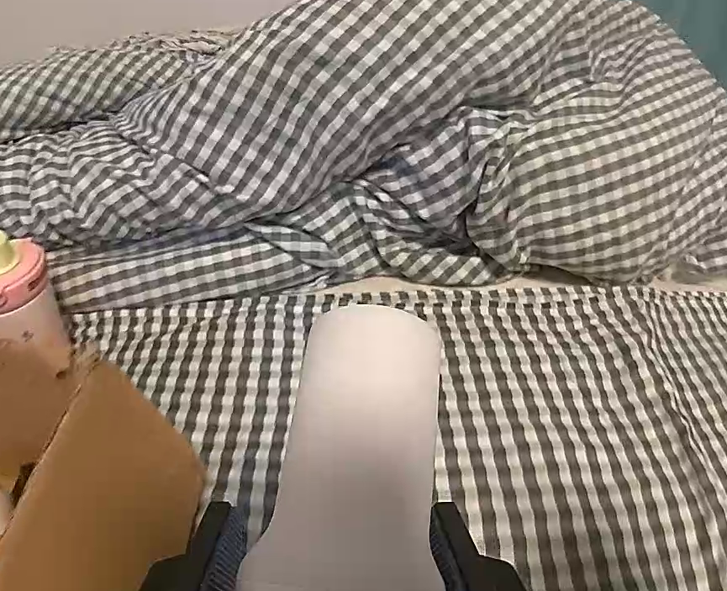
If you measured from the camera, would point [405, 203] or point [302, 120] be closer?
Point [302, 120].
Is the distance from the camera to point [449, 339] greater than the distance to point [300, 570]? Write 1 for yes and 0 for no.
1
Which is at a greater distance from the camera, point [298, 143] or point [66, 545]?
Point [298, 143].
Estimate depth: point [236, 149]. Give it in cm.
45 cm.
